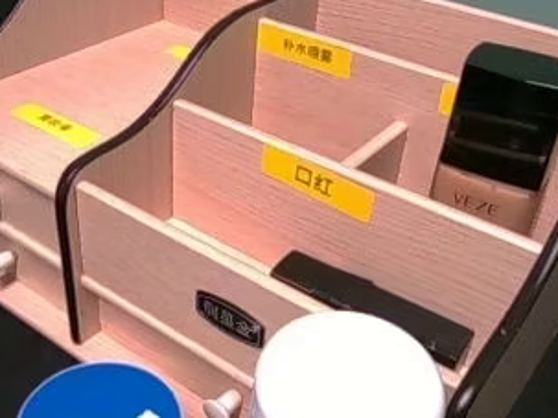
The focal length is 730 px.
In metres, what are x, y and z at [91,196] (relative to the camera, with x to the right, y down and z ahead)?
(-0.071, -0.005, 0.271)

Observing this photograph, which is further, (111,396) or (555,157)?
(555,157)

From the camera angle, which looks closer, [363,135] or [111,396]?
[111,396]

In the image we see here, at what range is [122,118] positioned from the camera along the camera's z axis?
337 millimetres

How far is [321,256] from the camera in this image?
0.958ft

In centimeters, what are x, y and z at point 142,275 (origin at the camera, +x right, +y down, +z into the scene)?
(-5.2, 2.5, 27.4)

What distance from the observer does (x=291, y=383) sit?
0.437ft

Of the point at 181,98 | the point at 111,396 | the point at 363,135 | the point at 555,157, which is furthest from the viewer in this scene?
the point at 363,135

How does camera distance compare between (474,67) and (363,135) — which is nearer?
(474,67)

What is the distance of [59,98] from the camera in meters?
0.347

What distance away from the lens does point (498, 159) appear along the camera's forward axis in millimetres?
265

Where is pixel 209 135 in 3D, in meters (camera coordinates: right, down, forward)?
(-0.029, -0.030, 0.301)

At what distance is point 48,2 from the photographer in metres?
0.368

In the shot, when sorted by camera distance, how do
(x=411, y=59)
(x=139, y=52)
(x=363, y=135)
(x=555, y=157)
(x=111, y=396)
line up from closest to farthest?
1. (x=111, y=396)
2. (x=555, y=157)
3. (x=363, y=135)
4. (x=411, y=59)
5. (x=139, y=52)

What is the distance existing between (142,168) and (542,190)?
0.157m

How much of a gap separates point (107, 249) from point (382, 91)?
0.134 metres

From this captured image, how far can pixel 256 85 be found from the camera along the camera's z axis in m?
0.354

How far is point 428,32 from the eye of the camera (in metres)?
0.349

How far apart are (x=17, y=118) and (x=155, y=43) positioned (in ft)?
0.365

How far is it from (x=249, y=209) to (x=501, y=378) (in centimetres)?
12.1

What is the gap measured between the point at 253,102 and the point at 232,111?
17 millimetres

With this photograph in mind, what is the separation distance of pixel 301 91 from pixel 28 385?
180 mm

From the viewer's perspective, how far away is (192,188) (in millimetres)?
321
